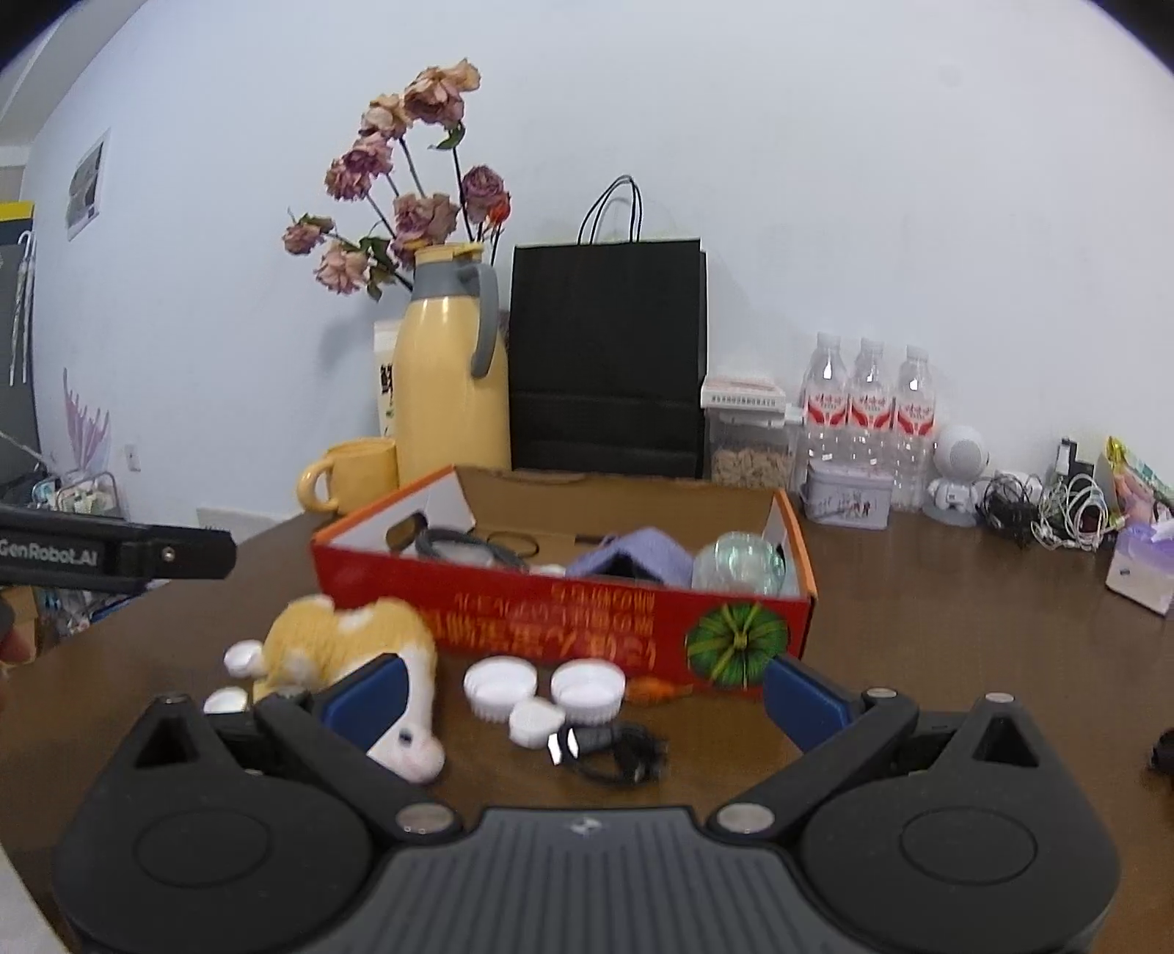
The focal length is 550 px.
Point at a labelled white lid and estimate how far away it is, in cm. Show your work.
Position in the image: (499, 684)
Endpoints: (464, 689), (536, 689)
Apparent size = 536 - 464 = 72 px
Actual size ~ 4.0 cm
Depth = focal length * actual size / apparent size = 550 * 4.0 / 72 = 30.6 cm
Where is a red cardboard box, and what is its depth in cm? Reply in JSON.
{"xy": [715, 641], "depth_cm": 29.5}
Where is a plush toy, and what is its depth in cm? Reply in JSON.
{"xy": [312, 647], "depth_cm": 26.4}
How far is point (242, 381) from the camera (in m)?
0.991
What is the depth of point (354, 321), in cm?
86.6
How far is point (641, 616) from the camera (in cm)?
30.0
